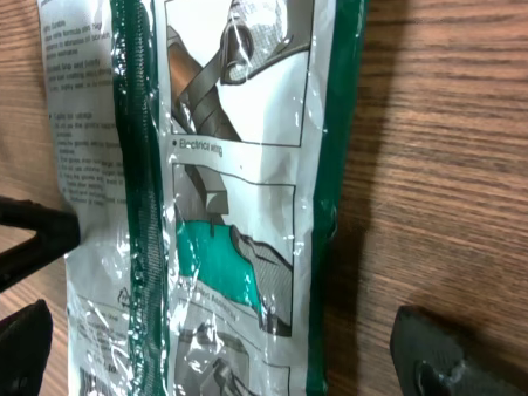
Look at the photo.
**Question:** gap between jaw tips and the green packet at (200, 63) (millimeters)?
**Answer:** 66 millimetres from the fingertips.

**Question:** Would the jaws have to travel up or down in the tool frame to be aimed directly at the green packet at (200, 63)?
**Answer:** The gripper should go up.

